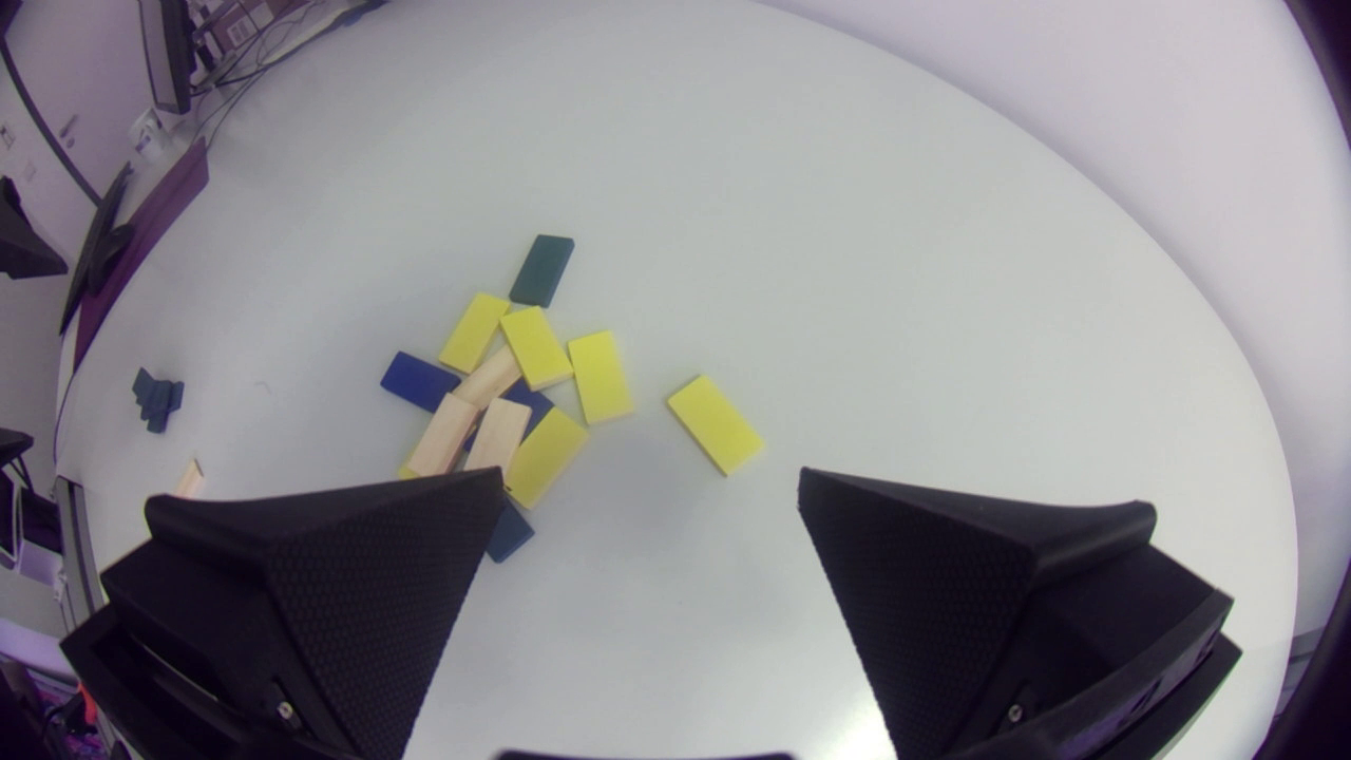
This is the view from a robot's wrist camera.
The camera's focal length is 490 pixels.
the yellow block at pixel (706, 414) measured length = 4.1 centimetres
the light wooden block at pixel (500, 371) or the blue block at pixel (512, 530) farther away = The light wooden block
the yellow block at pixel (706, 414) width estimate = 2.1 centimetres
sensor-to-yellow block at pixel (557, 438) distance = 20.0 centimetres
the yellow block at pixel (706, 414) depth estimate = 20.2 centimetres
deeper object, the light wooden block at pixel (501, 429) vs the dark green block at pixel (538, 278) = The dark green block
